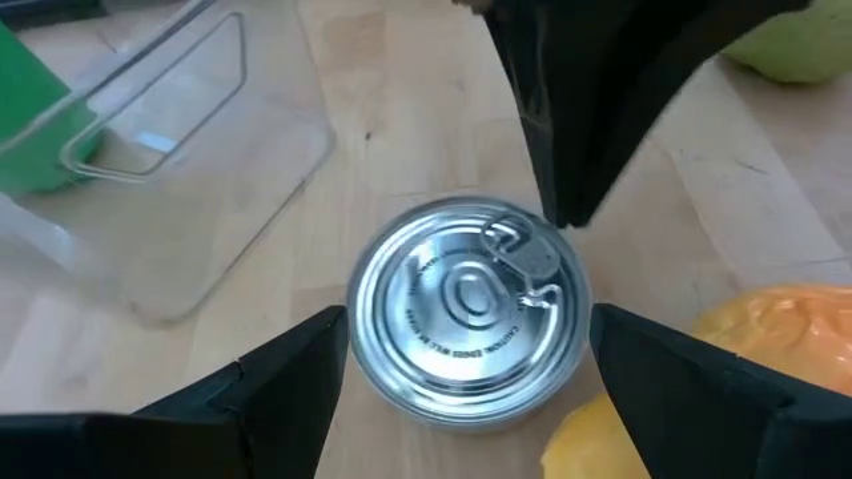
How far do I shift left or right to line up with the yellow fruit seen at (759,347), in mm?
79 millimeters to the right

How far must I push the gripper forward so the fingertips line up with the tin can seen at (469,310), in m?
0.032 meters

